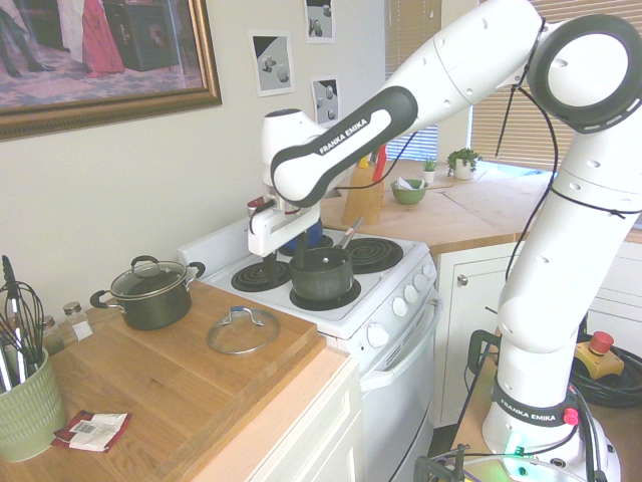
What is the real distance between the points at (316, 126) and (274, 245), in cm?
23.8
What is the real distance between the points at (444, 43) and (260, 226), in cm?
41.4
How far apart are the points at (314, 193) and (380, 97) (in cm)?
16.9
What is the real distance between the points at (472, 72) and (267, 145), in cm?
35.4
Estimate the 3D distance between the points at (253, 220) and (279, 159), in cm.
14.7
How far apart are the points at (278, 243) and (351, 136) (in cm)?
29.5
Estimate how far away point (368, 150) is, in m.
0.573
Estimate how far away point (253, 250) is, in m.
0.761
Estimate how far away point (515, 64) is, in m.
0.511
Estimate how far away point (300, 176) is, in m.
0.611
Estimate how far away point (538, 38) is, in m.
0.494
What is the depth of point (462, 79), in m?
0.524
